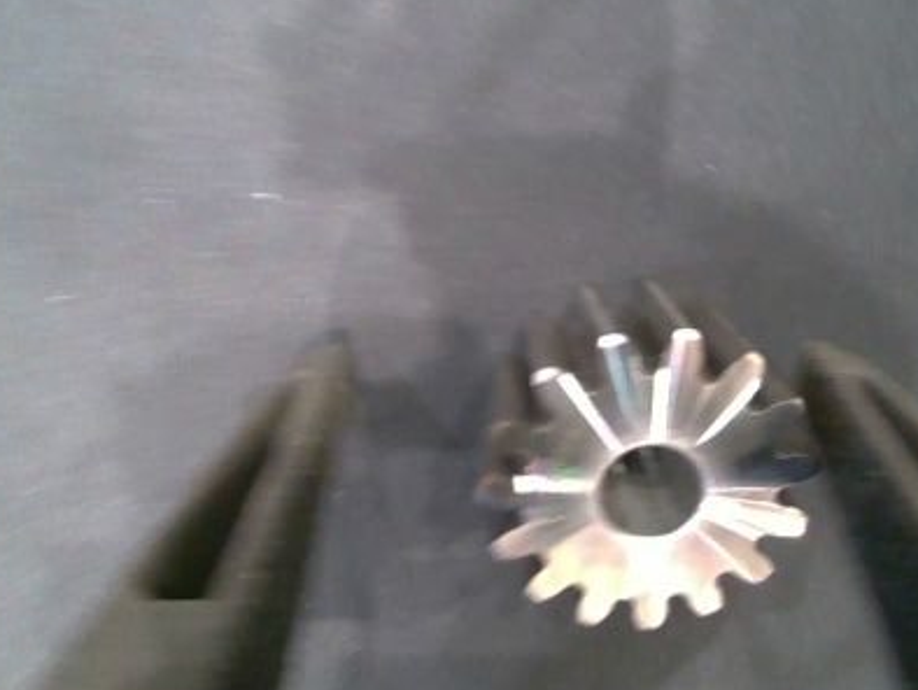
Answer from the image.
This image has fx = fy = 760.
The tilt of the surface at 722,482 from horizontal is 8 deg.
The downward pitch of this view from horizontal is 71 deg.
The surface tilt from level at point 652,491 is 22 deg.
